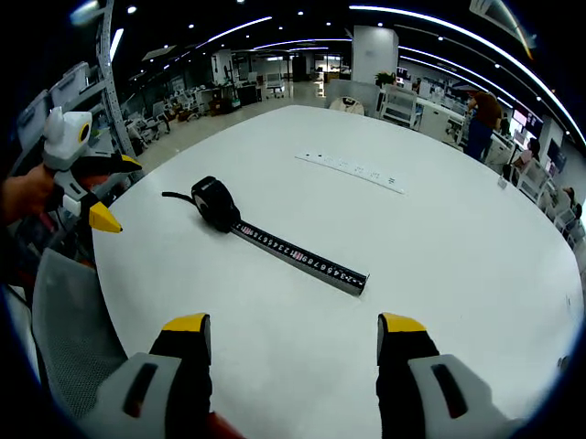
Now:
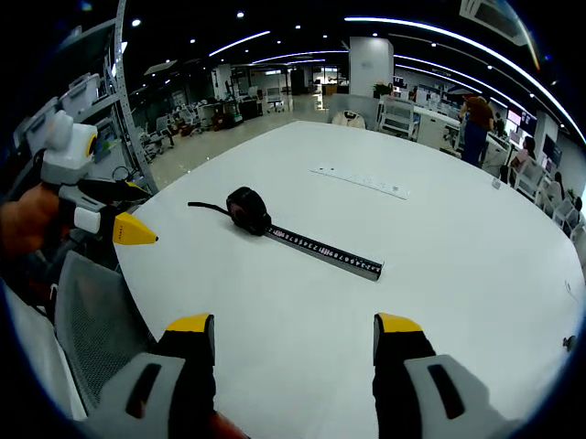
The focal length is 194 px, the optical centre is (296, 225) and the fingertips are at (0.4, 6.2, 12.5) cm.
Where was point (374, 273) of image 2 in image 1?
[355, 287]
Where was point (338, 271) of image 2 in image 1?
[313, 280]
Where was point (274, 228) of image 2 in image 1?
[242, 224]
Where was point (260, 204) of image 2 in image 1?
[226, 196]
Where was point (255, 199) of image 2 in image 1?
[219, 191]
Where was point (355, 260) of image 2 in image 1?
[334, 268]
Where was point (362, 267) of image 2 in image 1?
[341, 278]
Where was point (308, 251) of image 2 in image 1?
[278, 255]
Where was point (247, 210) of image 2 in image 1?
[210, 204]
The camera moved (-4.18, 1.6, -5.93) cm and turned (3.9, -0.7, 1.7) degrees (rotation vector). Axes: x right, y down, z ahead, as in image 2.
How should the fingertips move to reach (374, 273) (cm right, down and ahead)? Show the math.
Same point in image 1: (355, 287)
Lens distortion: small
Corrected for the turn = (355, 287) rotated by (-3.9, 0.7, -1.7) degrees = (361, 300)
Shift in y = 300 - 273 = 27 px
Pixels from centre = 300 - 225 = 75 px
Depth = (focal length · move down - pixels from centre · move ahead) / shift = (194 · 1.6 - 75 · (-5.93)) / 27 = (310.4 - (-444.75)) / 27 = 755.15 / 27 = 28.0 cm
Right of the camera ≈ 12.1 cm
Down from the camera ≈ 7.5 cm
Offset = (right, down, depth) - fingertips = (12.1, 7.5, 28.0) - (0.4, 6.2, 12.5) = (11.7, 1.3, 15.5) cm
Between the fingers? no
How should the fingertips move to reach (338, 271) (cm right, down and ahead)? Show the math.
Same point in image 1: (313, 280)
Lens distortion: small
Corrected for the turn = (313, 280) rotated by (-3.9, 0.7, -1.7) degrees = (318, 294)
Shift in y = 294 - 271 = 23 px
Pixels from centre = 294 - 225 = 69 px
Depth = (focal length · move down - pixels from centre · move ahead) / shift = (194 · 1.6 - 69 · (-5.93)) / 23 = (310.4 - (-409.17)) / 23 = 719.57 / 23 = 31.3 cm
Right of the camera ≈ 6.9 cm
Down from the camera ≈ 7.6 cm
Offset = (right, down, depth) - fingertips = (6.9, 7.6, 31.3) - (0.4, 6.2, 12.5) = (6.5, 1.4, 18.8) cm
Between the fingers? no
